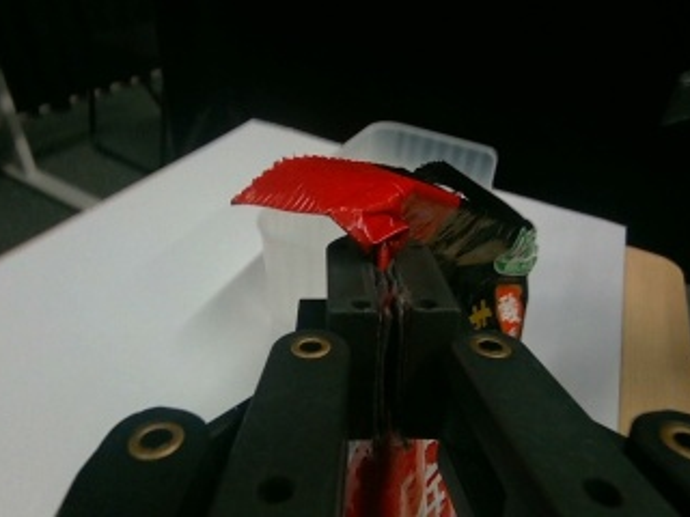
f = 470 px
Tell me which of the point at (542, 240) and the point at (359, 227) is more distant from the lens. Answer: point at (542, 240)
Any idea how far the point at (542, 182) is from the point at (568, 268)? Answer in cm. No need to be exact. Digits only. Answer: 48
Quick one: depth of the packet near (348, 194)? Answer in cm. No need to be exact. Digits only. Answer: 10
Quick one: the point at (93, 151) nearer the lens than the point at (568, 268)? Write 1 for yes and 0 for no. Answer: 0
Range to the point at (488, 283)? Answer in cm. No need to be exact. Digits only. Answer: 14
